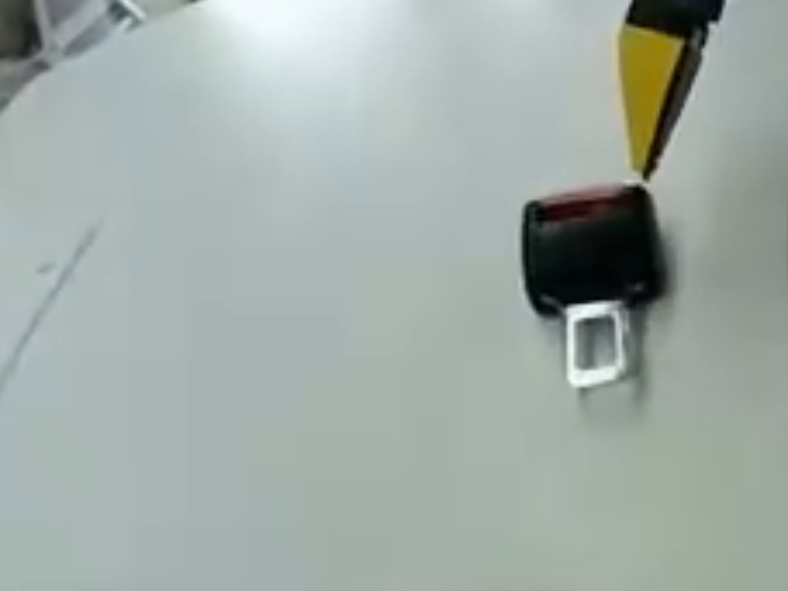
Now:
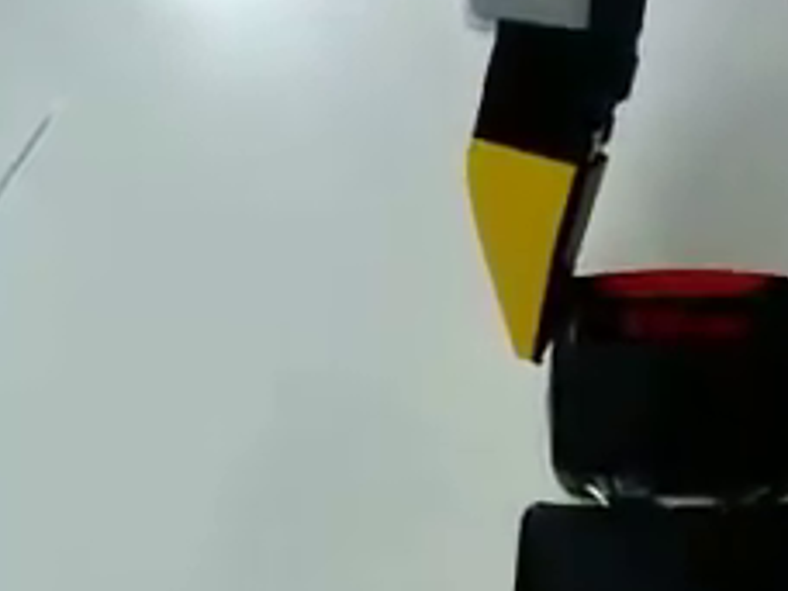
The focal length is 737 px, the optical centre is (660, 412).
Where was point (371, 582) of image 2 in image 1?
out of view
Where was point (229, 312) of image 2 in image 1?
[261, 405]
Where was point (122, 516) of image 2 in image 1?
[169, 552]
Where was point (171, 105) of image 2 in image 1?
[226, 208]
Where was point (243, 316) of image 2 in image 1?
[271, 409]
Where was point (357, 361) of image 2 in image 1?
[350, 456]
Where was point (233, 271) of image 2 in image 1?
[266, 371]
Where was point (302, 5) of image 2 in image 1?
[340, 125]
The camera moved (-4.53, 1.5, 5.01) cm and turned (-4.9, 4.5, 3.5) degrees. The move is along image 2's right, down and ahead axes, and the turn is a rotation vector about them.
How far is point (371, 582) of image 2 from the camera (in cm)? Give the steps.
Same point in image 1: out of view, so can't triangulate
Depth by eye ≈ 14.5 cm
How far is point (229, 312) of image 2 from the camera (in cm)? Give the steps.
Same point in image 1: (261, 405)
Lens distortion: too large to triangulate
Depth by eye ≈ 18.3 cm
